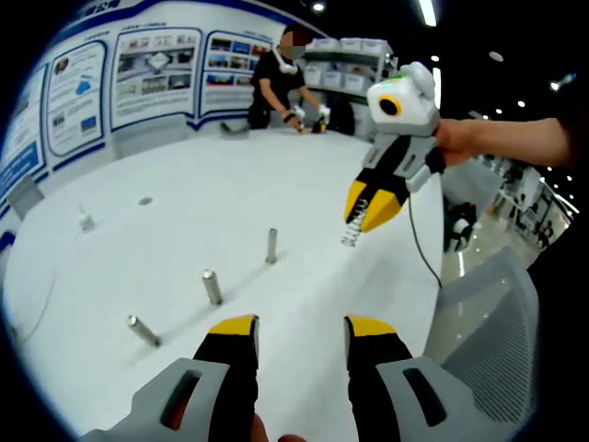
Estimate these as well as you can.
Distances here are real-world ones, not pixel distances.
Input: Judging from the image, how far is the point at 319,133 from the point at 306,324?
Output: approx 144.2 centimeters
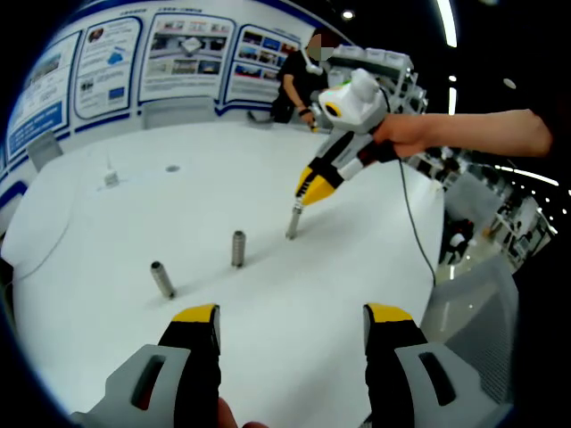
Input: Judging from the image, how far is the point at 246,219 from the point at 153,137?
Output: approx 65.4 centimeters
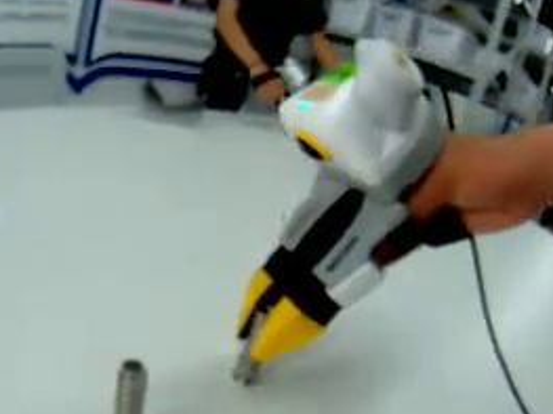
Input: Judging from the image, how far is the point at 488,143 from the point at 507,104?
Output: approx 323.7 centimeters
